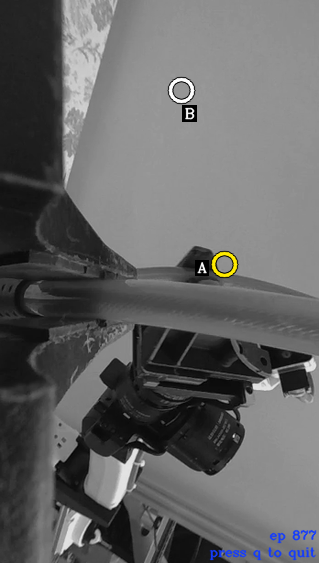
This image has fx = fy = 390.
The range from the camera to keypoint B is 30 inches.
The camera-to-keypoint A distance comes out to 29 inches.
